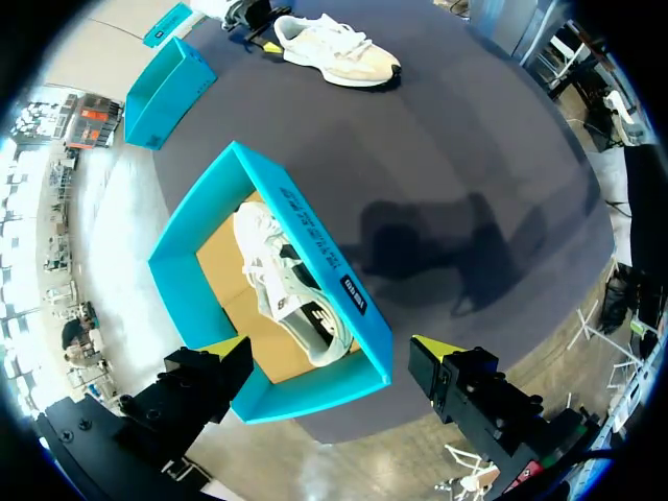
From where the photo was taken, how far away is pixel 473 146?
0.295m

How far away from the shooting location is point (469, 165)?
302 mm

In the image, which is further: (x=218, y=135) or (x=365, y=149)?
(x=218, y=135)

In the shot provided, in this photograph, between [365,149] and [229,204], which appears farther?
[229,204]

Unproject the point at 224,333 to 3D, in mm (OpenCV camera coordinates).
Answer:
(-227, 164, 408)

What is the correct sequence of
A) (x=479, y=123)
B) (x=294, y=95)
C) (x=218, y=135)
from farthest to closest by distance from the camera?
(x=218, y=135) → (x=294, y=95) → (x=479, y=123)

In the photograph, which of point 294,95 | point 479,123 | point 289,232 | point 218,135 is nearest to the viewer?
point 289,232

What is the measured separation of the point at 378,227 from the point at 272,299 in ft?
0.652

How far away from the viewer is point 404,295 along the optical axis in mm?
352

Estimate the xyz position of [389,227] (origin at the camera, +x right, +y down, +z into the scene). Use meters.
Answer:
(0.094, -0.047, 0.348)

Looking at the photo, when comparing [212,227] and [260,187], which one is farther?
[212,227]

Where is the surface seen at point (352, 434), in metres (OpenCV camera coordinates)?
(0.049, 0.431, 0.403)

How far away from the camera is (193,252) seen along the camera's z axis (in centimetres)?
43.6

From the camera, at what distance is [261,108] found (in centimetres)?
38.5

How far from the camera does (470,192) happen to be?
1.009 ft

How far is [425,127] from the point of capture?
1.030ft

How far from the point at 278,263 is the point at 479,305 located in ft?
1.121

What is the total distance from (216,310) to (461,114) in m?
0.633

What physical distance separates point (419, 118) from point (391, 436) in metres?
1.862

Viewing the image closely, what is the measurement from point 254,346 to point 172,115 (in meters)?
0.673

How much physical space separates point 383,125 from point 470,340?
41.7 centimetres

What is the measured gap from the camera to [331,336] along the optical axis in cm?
34.2

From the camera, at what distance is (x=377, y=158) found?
341 mm
